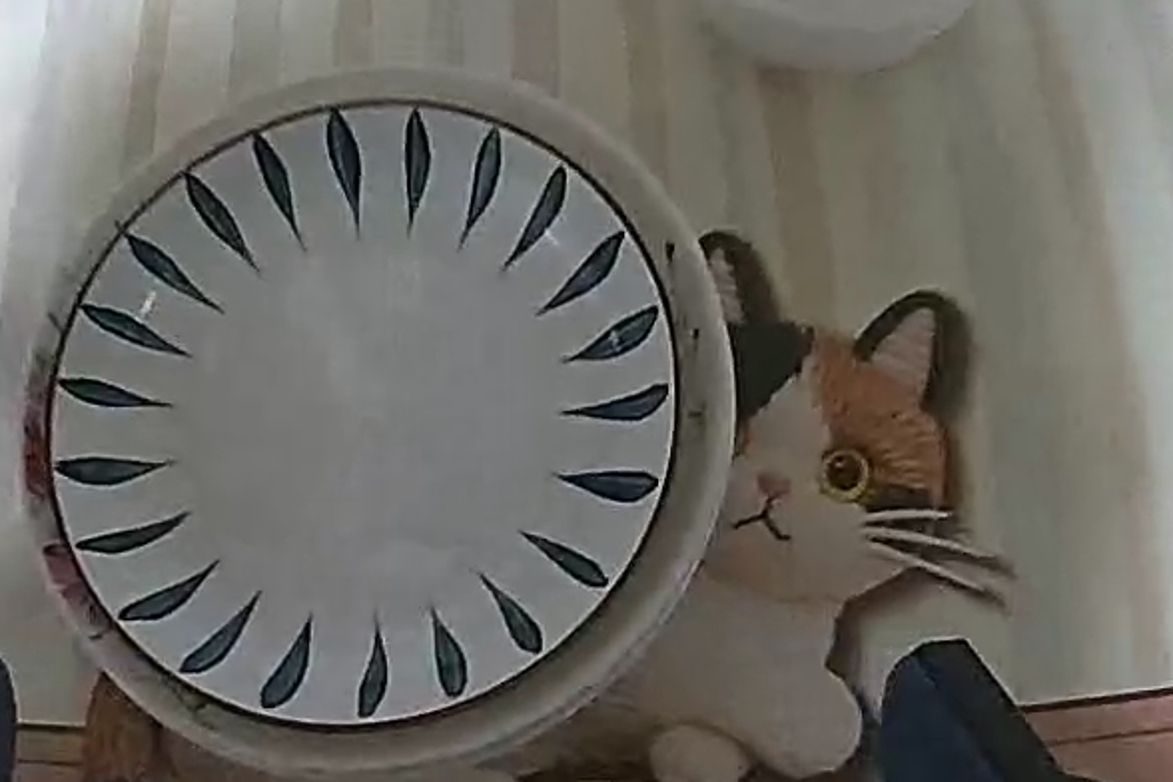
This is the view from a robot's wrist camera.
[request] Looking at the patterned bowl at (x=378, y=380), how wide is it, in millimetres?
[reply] 195 millimetres
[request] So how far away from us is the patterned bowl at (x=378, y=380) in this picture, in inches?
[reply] 13.7 inches
